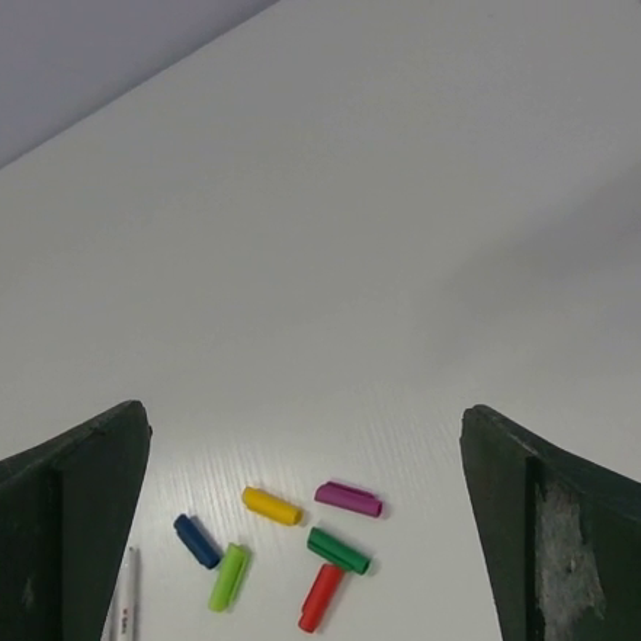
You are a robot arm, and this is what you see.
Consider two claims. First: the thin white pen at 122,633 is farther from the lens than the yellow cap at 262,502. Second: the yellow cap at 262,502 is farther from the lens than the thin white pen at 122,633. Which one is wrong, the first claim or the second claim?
the first claim
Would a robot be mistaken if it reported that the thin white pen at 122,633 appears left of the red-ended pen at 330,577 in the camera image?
no
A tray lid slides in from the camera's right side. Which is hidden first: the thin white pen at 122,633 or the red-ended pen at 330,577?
the red-ended pen
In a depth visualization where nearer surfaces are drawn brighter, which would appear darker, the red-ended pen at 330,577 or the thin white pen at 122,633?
the red-ended pen
